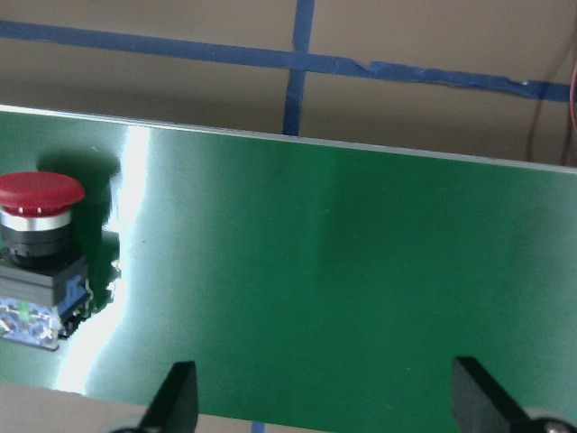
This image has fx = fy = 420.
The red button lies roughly 5.6 inches from the fingertips.
